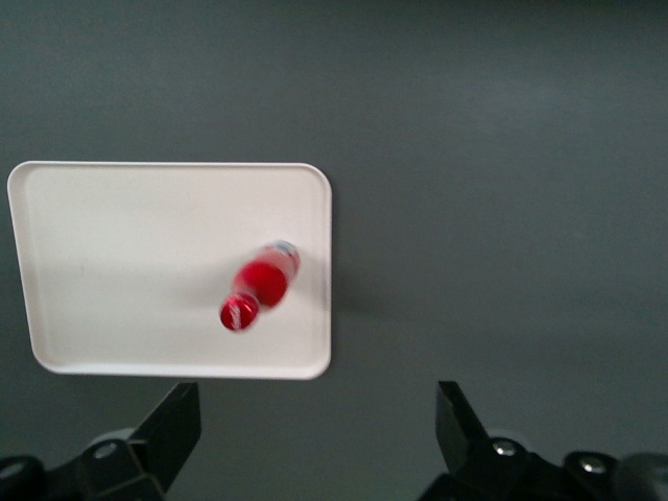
which way must the tray at pixel column 125, row 239 travel sideways to end up centred in the photo? Right.
The tray at pixel column 125, row 239 is fixed in place; which horizontal direction should the bottle be shifted to reach it? Left.
Is a finger opening of 500 mm too small for the tray at pixel column 125, row 239? Write 1 for yes and 0 for no. 0
